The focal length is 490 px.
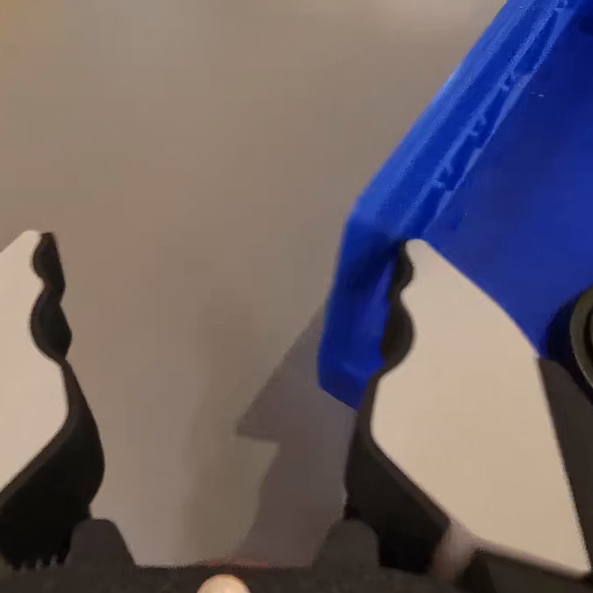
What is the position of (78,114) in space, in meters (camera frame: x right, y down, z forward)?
(-0.128, -0.107, 0.258)

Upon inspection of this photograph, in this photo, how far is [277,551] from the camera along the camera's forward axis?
16.8cm

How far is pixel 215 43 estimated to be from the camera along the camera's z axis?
28.8 centimetres

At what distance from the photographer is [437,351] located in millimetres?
92

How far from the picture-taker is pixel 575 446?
7.8 centimetres

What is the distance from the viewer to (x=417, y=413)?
80mm

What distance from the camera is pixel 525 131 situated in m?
0.26

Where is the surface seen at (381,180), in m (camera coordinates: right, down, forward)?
(0.018, -0.028, 0.116)

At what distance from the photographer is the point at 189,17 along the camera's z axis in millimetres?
300

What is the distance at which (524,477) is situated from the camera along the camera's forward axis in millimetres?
73

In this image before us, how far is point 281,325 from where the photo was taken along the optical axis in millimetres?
205
